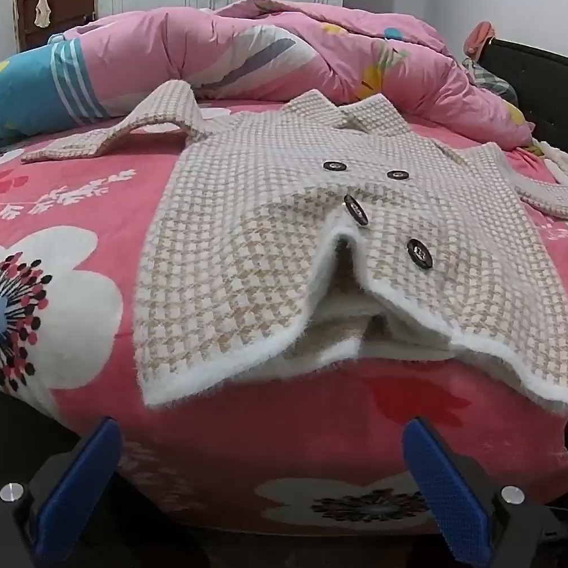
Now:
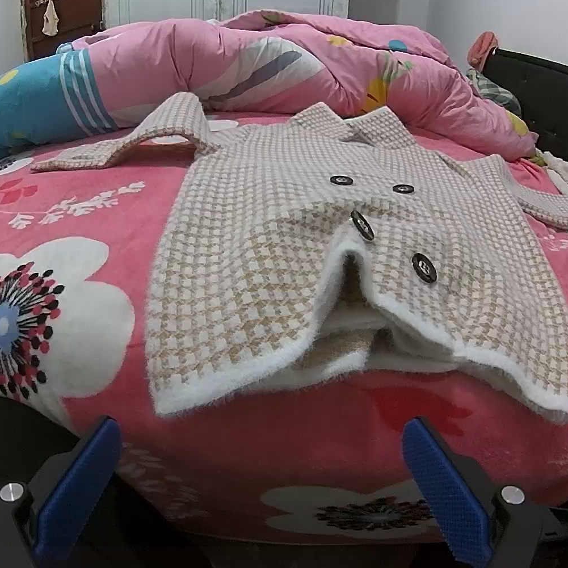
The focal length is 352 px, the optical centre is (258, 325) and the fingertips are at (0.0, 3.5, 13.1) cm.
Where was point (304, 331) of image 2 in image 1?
[296, 318]
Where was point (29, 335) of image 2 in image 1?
[17, 326]
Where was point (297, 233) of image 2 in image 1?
[289, 219]
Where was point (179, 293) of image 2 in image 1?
[168, 280]
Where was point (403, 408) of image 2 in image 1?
[400, 398]
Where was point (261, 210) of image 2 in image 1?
[252, 196]
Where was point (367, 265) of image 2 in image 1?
[361, 250]
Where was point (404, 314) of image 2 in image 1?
[399, 300]
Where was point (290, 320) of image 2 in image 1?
[281, 307]
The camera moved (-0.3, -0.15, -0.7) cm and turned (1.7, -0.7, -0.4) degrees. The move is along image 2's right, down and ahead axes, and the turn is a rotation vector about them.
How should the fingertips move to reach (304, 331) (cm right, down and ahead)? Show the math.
In image 1: (296, 318)
Lens distortion: small
Without the rotation = (296, 318) rotated by (-1.7, 0.7, 0.4) degrees = (300, 329)
Parallax in x = 300 - 304 = -4 px, too small to triangulate
Depth ≈ 21.6 cm
Right of the camera = (x - centre x) × depth / focal length = (304 - 258) × 21.6 / 352 = 2.8 cm
Down from the camera = (y - centre y) × depth / focal length = (331 - 325) × 21.6 / 352 = 0.4 cm
From the fingertips = (right, down, depth) - fingertips = (2.8, 0.4, 21.6) - (0.0, 3.5, 13.1) = (2.8, -3.1, 8.5) cm
Is that point where the fingertips would close? no
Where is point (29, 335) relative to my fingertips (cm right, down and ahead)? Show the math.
In image 1: (17, 326)
Lens distortion: too large to triangulate
Depth ≈ 24.8 cm
Right of the camera ≈ -19.1 cm
Down from the camera ≈ 0.9 cm
From the fingertips = (right, down, depth) - fingertips = (-19.1, 0.9, 24.8) - (0.0, 3.5, 13.1) = (-19.1, -2.6, 11.7) cm
Is that point where the fingertips would close? no
